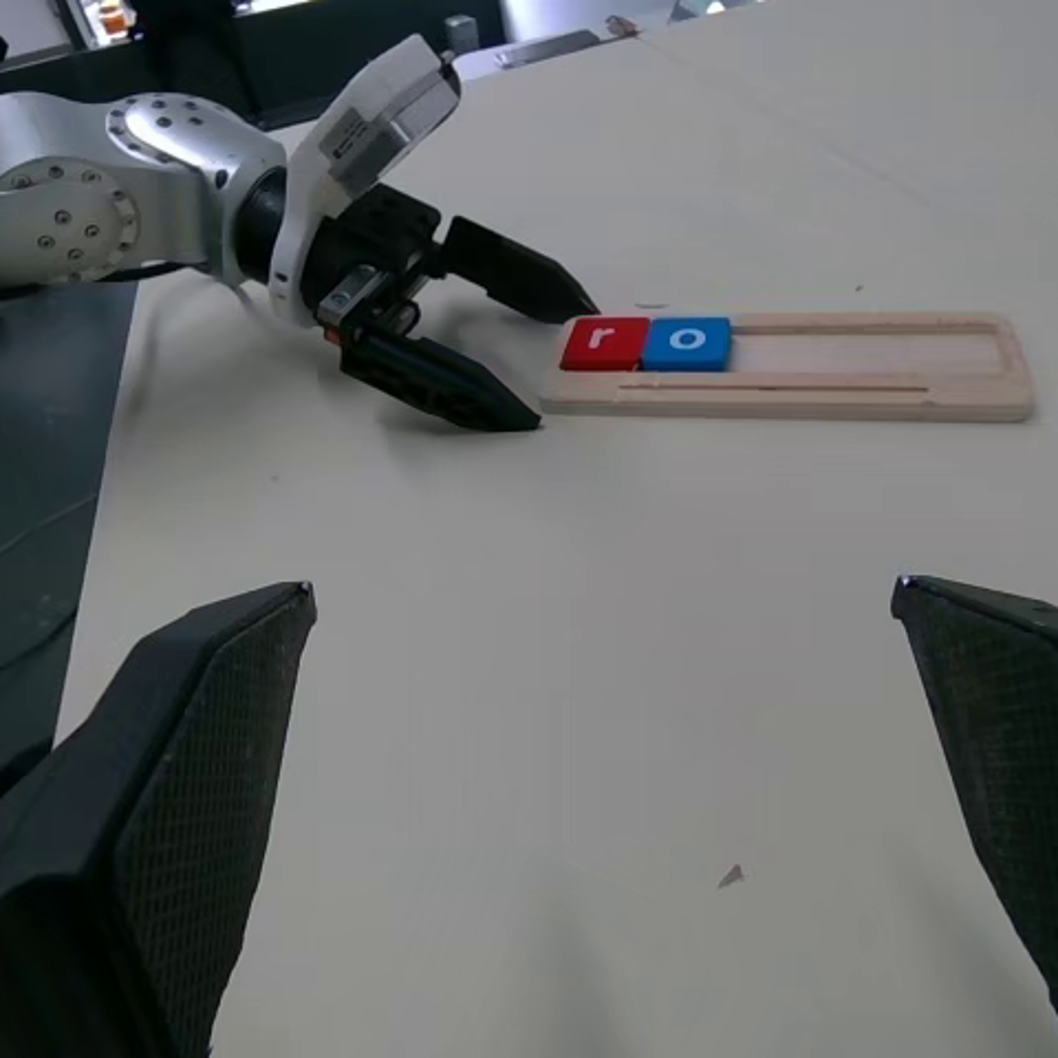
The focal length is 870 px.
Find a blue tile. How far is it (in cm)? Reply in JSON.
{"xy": [677, 342], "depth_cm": 32.8}
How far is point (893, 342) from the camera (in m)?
0.31
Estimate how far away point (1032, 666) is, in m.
0.08
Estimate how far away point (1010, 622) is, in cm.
8.2
